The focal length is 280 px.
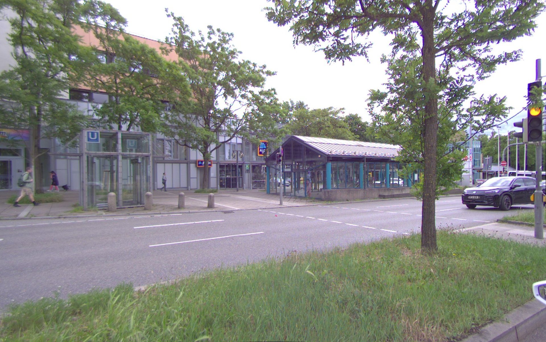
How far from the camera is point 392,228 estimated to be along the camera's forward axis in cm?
808

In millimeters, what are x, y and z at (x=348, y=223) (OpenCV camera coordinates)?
(2292, 1520, 8765)

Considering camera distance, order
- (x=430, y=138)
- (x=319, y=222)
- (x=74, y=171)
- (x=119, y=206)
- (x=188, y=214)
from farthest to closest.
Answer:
(x=74, y=171) → (x=119, y=206) → (x=188, y=214) → (x=319, y=222) → (x=430, y=138)

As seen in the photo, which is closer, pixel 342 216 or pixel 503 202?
pixel 342 216

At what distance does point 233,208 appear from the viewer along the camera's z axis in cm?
1381

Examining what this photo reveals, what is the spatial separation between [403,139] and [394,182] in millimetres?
21488

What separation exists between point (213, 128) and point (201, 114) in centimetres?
170

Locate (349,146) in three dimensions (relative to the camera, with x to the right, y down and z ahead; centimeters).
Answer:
(591, -207, 2241)

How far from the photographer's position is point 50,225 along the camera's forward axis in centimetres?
891

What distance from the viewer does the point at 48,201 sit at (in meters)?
14.8

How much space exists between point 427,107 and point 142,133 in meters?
13.6

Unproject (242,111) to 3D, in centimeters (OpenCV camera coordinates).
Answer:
(-271, -497, 2365)

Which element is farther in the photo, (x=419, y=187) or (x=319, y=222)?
(x=319, y=222)

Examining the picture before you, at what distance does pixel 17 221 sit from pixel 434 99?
12971mm

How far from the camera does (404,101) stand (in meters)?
4.16

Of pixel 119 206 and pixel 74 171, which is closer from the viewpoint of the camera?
pixel 119 206

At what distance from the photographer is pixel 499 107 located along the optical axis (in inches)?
159

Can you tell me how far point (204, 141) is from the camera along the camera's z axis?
1009 inches

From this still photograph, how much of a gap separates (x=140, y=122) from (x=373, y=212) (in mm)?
12959

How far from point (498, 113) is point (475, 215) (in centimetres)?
794

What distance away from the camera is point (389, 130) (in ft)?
15.3

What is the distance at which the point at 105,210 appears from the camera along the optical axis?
39.0 feet

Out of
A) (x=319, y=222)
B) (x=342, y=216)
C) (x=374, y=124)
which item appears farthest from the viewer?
(x=342, y=216)
